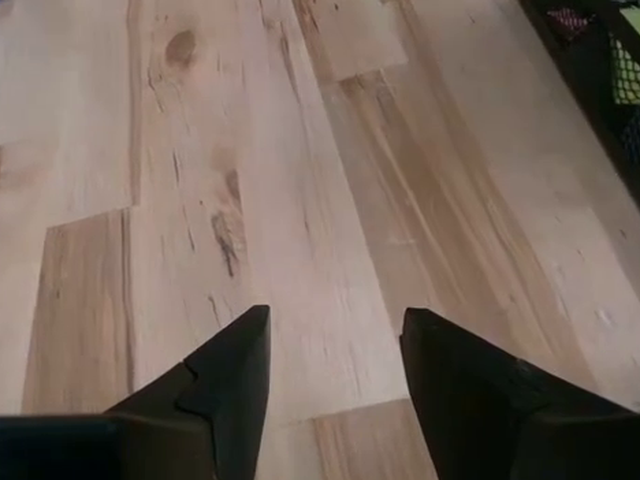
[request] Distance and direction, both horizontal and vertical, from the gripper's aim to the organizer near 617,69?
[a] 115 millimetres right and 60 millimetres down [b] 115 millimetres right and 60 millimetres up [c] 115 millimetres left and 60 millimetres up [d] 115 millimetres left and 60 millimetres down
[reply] b
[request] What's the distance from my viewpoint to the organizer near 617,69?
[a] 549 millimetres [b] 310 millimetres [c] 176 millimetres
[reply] c
